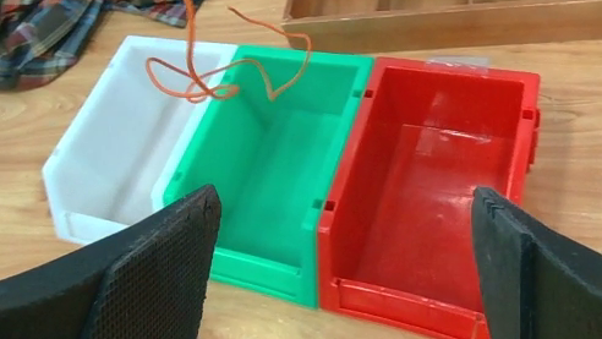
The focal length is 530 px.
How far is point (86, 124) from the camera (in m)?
0.44
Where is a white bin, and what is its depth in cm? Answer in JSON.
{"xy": [114, 159], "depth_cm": 47.2}
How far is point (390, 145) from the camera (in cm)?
42.5
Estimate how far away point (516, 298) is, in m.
0.11
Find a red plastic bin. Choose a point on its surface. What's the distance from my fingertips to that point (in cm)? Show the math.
Where the fingertips would meet: pixel (346, 202), depth ≈ 14.9 cm
Red plastic bin: pixel (442, 141), depth ≈ 43.4 cm
Ahead = object depth - fingertip depth = 43.4 - 14.9 = 28.5 cm
Right of the fingertips ≈ 6.8 cm
Down from the fingertips ≈ -1.2 cm
Distance = √(ahead² + right² + down²) = √(28.5² + 6.8² + (-1.2)²) = 29.3 cm
